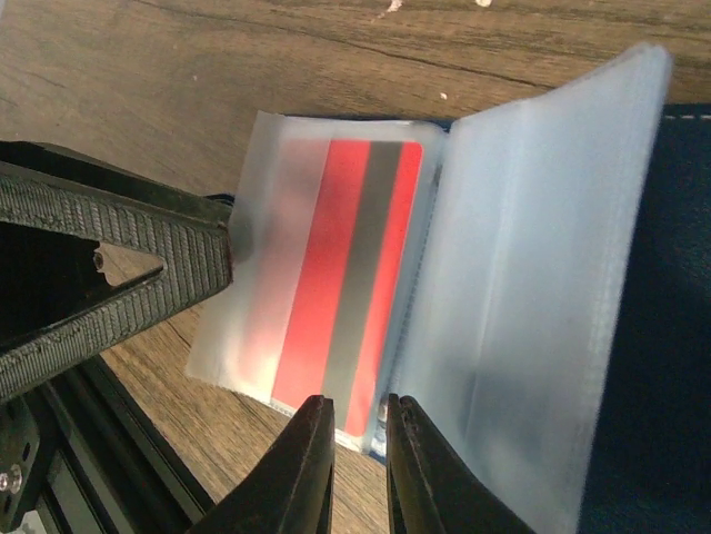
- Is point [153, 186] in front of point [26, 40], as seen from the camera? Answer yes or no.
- yes
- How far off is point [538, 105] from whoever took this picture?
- ~3.9 inches
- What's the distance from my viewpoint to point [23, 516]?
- ~9.6 inches
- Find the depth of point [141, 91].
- ~9.4 inches
